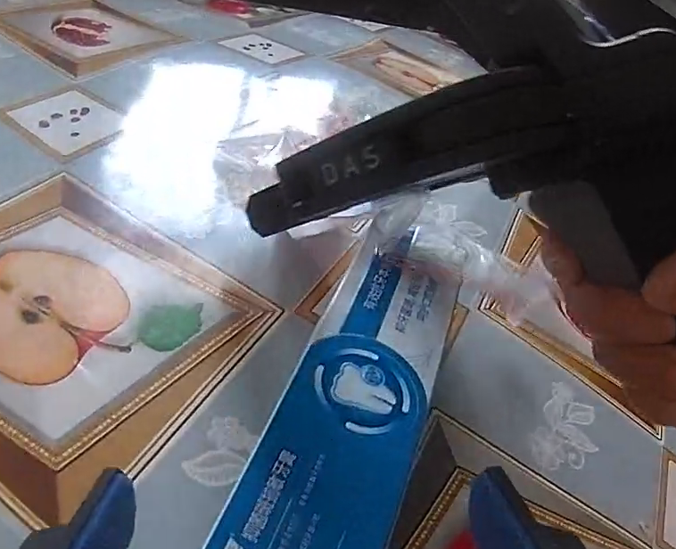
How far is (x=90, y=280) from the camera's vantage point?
207mm

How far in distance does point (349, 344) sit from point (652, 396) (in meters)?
0.10

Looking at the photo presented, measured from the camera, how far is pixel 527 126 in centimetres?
12.8

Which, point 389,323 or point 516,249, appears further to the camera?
point 516,249

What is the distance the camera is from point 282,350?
216mm

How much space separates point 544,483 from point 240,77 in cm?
32.9

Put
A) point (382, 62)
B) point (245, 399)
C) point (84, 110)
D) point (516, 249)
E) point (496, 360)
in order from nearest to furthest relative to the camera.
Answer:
point (245, 399)
point (496, 360)
point (84, 110)
point (516, 249)
point (382, 62)

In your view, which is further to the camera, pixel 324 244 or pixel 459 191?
pixel 459 191

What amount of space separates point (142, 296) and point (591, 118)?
0.569 feet

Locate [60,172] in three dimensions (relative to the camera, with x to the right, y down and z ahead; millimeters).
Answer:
(-137, -54, 246)

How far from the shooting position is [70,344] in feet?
0.60

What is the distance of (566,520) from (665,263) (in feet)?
0.43

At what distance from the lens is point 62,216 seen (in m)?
0.23

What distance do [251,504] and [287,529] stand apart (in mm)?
11

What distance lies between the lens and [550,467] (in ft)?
0.72

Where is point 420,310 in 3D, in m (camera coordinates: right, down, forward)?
(0.031, 0.013, 0.206)

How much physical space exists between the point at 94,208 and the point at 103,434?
0.381 ft

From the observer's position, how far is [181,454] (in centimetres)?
17.0

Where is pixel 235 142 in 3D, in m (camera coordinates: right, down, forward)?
(-0.059, -0.079, 0.313)

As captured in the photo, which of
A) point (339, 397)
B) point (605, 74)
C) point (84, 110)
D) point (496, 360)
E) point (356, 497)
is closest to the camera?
point (605, 74)

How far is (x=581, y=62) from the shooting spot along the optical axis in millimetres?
119

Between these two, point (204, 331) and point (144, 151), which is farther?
point (144, 151)

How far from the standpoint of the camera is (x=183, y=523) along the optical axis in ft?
0.50
